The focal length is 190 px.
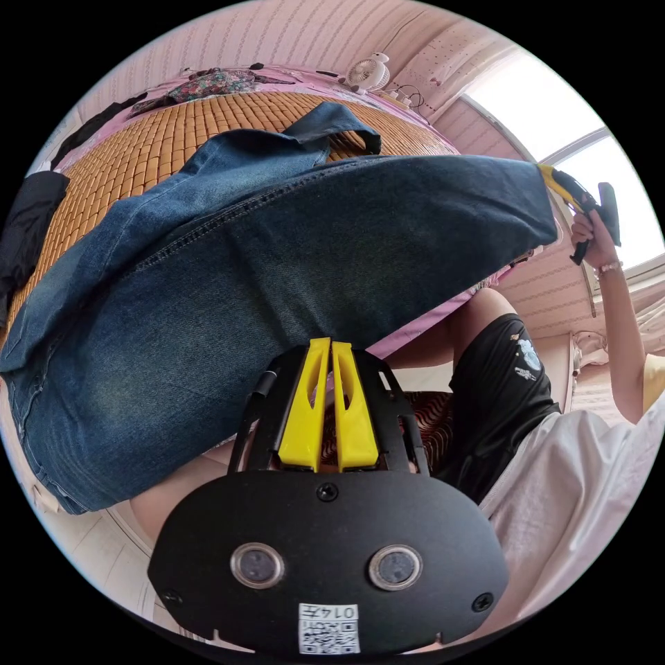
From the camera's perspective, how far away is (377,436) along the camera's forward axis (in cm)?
6.8

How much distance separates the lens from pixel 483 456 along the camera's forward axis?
218mm

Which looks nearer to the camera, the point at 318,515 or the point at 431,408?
the point at 318,515

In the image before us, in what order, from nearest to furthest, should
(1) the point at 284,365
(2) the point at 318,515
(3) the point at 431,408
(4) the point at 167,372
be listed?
(2) the point at 318,515 → (1) the point at 284,365 → (4) the point at 167,372 → (3) the point at 431,408

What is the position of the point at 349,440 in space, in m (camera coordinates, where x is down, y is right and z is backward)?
(0.038, 0.005, -0.067)

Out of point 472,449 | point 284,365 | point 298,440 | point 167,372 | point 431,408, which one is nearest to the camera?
point 298,440

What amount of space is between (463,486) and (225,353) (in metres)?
0.361

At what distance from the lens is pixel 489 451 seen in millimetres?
216

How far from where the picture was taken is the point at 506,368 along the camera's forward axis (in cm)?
28.1

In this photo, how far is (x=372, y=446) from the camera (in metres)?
0.065

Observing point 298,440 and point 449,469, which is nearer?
point 298,440

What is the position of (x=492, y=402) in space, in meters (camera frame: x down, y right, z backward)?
(0.112, 0.277, -0.266)

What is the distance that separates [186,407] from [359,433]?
0.595ft

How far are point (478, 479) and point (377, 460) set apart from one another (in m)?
0.286

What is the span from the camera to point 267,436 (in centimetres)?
6.5

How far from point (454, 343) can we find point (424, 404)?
18.2cm

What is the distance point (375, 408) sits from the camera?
3.11 inches

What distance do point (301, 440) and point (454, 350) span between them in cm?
56.6

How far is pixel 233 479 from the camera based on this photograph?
4.6 centimetres

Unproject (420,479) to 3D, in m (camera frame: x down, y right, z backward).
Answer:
(0.043, 0.026, -0.048)

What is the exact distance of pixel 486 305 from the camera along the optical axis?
0.383 m

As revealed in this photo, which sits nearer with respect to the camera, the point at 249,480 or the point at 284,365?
the point at 249,480

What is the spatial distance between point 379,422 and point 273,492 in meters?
0.047
